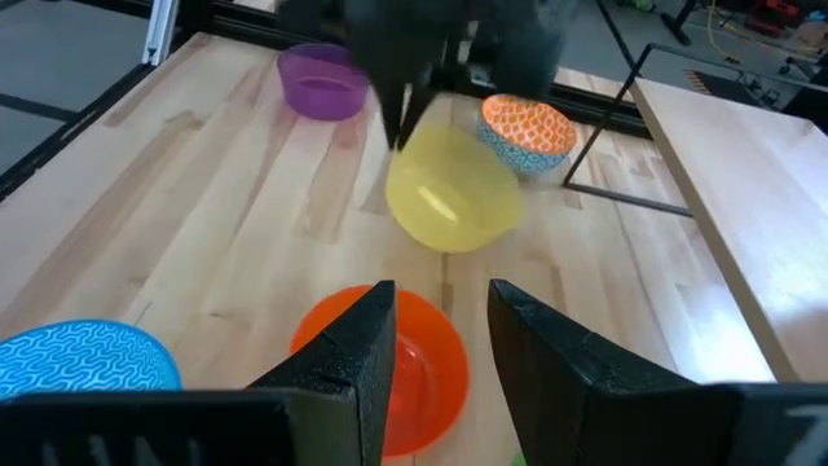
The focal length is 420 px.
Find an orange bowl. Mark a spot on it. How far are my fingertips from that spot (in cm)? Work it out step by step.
Where the fingertips would meet: pixel (452, 304), depth ≈ 10.9 cm
Orange bowl: pixel (528, 127), depth ≈ 54.3 cm
Forward = object depth - fingertip depth = 54.3 - 10.9 = 43.4 cm
Right of the fingertips ≈ 14.0 cm
Down from the fingertips ≈ -15.3 cm
Straight-line distance = sqrt(forward^2 + right^2 + down^2) = sqrt(43.4^2 + 14.0^2 + (-15.3)^2) = 48.1 cm
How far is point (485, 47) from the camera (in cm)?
25.2
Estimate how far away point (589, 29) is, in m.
3.37
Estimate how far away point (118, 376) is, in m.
0.22
